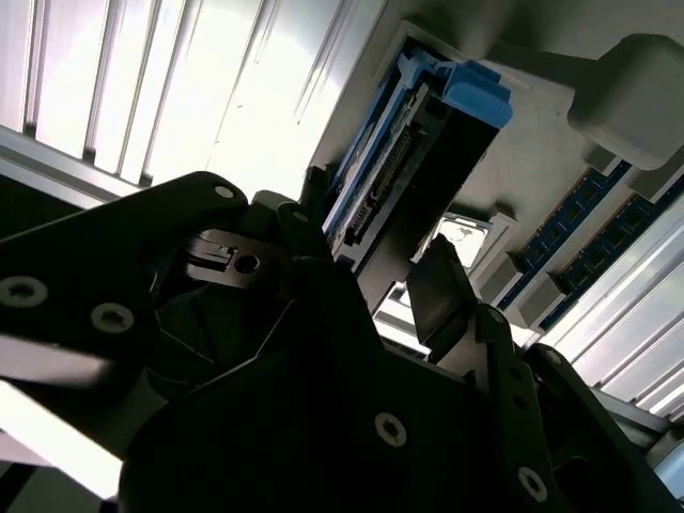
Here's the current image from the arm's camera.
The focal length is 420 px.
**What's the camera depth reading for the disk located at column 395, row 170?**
Approx. 11.9 cm.

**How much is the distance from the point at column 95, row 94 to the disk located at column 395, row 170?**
Approx. 23.7 cm.

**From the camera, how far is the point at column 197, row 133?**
Approx. 27.3 cm.

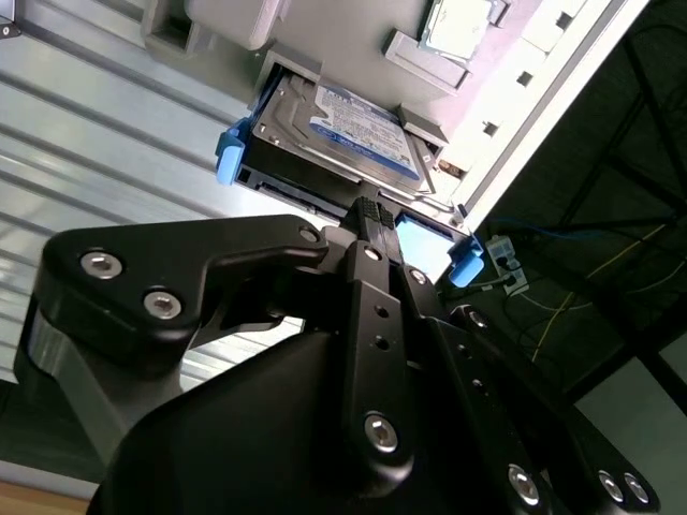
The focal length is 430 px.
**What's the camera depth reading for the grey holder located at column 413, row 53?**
Approx. 27.0 cm.

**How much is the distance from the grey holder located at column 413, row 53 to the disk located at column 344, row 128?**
Approx. 9.9 cm.

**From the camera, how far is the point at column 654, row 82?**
Approx. 105.6 cm.

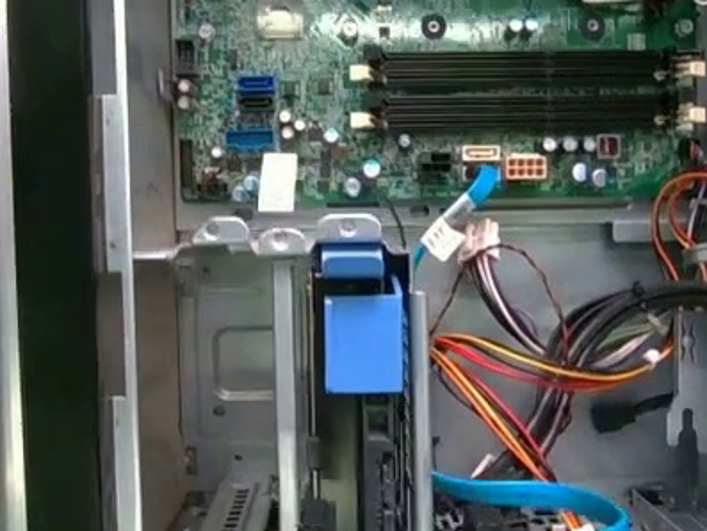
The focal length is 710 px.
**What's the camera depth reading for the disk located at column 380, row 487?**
Approx. 19.6 cm.

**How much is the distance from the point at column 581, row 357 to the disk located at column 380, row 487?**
Approx. 13.3 cm.

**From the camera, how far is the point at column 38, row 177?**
Approx. 17.0 cm.

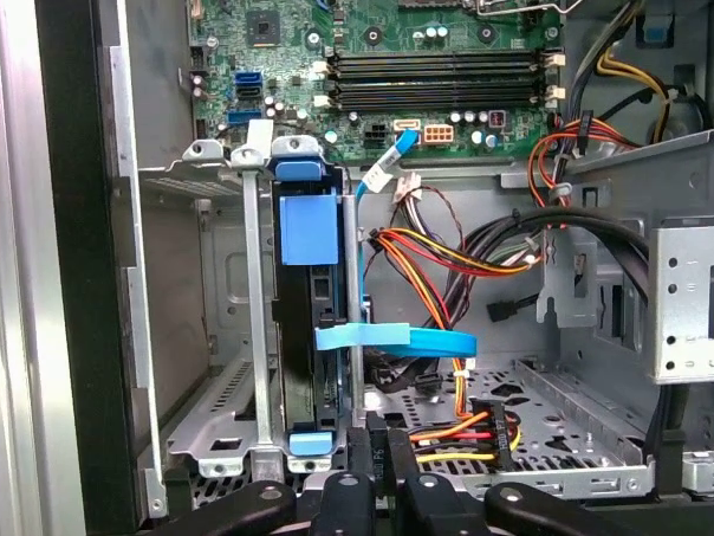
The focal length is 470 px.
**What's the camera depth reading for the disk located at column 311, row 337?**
Approx. 18.3 cm.

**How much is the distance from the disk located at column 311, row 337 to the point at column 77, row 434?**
Approx. 9.0 cm.

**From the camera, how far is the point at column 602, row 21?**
Approx. 32.0 cm.

